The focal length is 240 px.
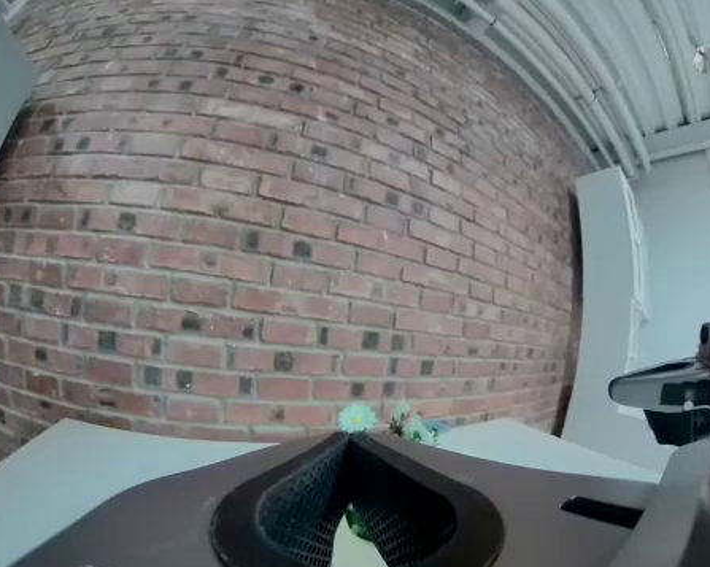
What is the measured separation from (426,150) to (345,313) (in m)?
0.533

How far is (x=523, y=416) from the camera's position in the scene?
2.606 ft

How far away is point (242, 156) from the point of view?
0.461 metres

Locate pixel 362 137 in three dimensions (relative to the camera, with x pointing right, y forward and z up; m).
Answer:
(0.023, 0.581, 0.376)

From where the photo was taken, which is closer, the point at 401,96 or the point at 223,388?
the point at 223,388

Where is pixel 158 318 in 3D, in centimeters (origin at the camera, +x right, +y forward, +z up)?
(-37.3, 37.1, -5.6)

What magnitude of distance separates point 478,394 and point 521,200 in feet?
2.491

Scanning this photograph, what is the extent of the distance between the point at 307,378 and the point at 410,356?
267mm

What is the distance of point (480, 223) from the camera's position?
730mm

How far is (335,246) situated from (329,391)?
0.321m

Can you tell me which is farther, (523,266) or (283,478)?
(523,266)

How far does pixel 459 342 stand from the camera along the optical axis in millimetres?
656

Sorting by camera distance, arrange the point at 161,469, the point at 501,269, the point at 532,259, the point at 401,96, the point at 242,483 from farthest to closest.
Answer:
the point at 532,259 → the point at 501,269 → the point at 401,96 → the point at 161,469 → the point at 242,483

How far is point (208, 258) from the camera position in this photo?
0.422 metres

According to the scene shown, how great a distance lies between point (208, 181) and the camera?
43.1 cm

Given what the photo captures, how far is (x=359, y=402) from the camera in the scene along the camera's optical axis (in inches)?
20.37

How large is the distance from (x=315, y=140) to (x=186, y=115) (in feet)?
0.978

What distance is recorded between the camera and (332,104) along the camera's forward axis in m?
0.556

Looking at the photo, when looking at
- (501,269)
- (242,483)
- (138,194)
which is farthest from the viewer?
(501,269)

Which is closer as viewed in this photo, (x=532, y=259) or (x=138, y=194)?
(x=138, y=194)

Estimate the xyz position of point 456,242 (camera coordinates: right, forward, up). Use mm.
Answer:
(294, 678, 124)

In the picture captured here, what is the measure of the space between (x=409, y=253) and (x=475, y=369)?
1.385 feet

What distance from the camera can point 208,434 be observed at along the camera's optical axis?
37.9cm
